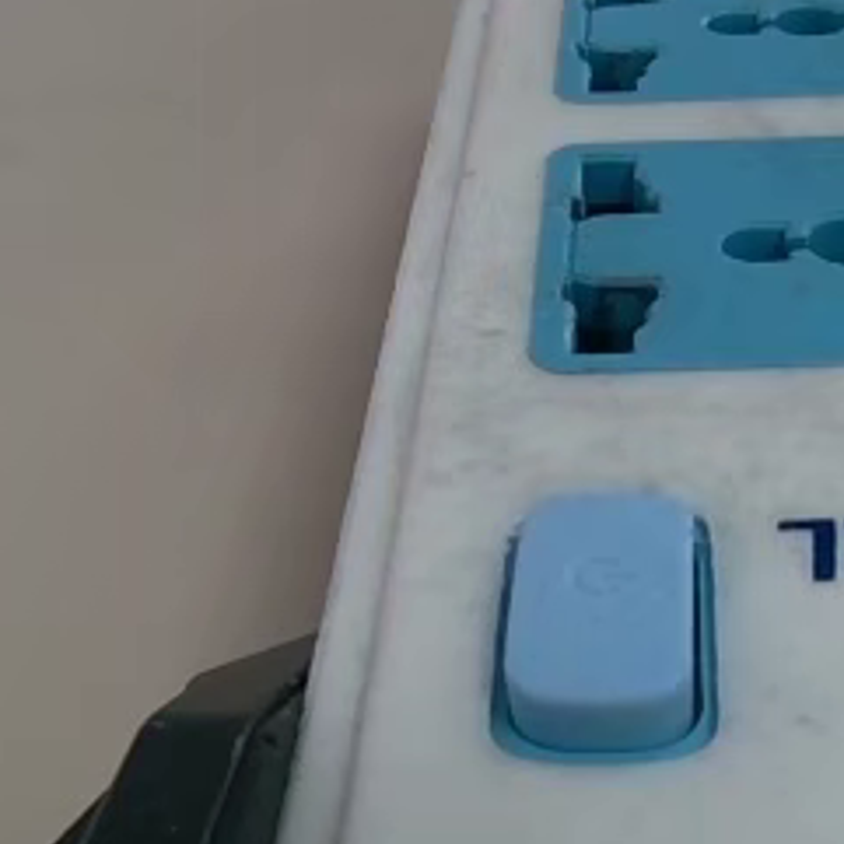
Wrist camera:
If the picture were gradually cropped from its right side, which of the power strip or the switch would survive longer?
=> the switch
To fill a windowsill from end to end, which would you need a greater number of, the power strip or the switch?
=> the switch
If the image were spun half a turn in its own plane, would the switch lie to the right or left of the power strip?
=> right
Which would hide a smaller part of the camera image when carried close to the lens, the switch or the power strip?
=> the switch
